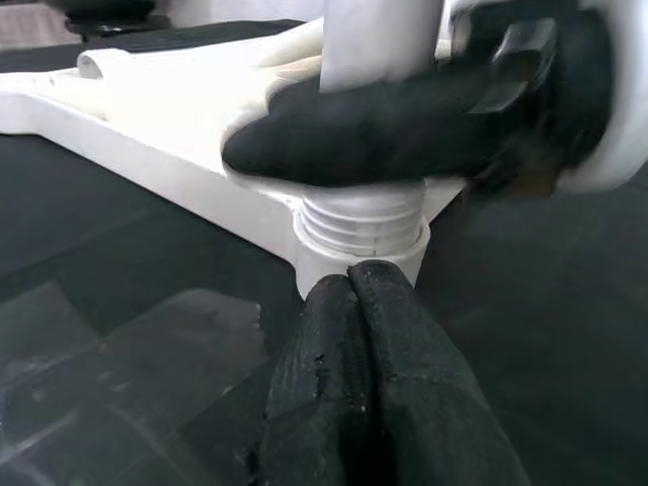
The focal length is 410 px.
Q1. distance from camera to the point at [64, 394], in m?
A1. 0.130 m.

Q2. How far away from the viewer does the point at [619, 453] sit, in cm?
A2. 12.1 cm.

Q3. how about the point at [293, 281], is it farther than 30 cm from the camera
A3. No.

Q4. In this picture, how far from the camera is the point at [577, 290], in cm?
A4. 18.3 cm.

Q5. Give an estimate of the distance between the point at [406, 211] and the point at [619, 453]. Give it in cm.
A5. 9.6 cm.

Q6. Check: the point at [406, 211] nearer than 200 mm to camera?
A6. Yes.

